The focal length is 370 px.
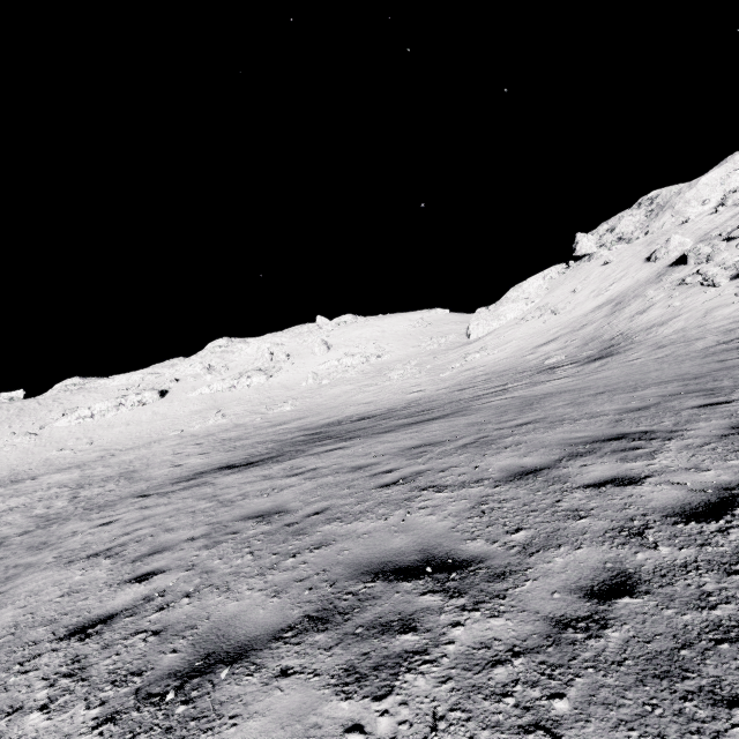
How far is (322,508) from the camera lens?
5793 millimetres

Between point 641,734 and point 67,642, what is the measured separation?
468 centimetres

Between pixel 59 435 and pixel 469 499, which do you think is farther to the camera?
pixel 59 435

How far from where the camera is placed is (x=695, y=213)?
120 ft

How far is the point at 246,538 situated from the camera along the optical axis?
17.3 feet

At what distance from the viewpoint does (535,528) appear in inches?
133

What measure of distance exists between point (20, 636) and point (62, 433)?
53.1 m

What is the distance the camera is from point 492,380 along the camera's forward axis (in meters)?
25.9

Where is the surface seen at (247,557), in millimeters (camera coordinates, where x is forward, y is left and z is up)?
(4480, 1477, -2275)

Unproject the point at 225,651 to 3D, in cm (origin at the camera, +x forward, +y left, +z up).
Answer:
(265, 103, -203)

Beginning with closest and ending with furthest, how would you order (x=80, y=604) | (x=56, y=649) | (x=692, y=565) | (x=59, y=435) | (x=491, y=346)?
(x=692, y=565) < (x=56, y=649) < (x=80, y=604) < (x=491, y=346) < (x=59, y=435)

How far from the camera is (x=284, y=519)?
578 centimetres

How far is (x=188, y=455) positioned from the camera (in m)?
26.0

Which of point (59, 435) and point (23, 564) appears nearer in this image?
point (23, 564)

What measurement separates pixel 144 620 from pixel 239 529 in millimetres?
2351

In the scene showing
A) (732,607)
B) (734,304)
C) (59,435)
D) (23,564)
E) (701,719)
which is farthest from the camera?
(59,435)

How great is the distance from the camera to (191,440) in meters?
34.6

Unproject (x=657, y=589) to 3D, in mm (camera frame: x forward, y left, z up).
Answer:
(2203, -1718, -1312)

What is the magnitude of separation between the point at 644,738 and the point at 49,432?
198 feet

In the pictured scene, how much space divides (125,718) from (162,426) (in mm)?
47063

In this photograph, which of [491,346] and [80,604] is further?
[491,346]

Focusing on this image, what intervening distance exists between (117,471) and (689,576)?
31.5m

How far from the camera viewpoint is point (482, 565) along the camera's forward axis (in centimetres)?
296
